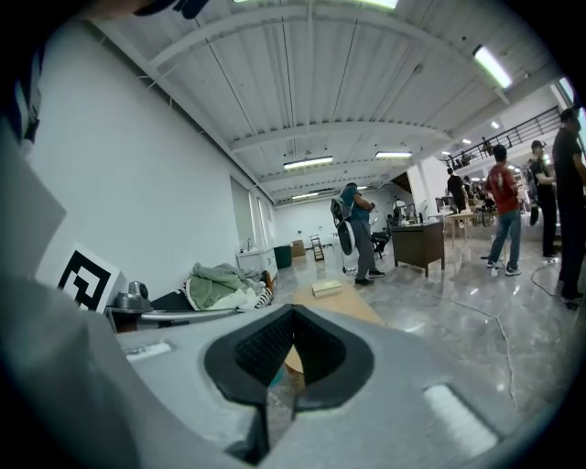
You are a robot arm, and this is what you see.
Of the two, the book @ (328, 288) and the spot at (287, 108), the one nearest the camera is the book @ (328, 288).
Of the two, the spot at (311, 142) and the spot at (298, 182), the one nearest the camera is the spot at (311, 142).
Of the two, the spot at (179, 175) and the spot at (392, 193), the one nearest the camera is the spot at (179, 175).
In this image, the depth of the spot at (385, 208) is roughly 4.39 metres.
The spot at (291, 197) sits 4.74 metres from the camera.
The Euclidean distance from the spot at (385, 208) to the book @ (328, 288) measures 4.77 metres.
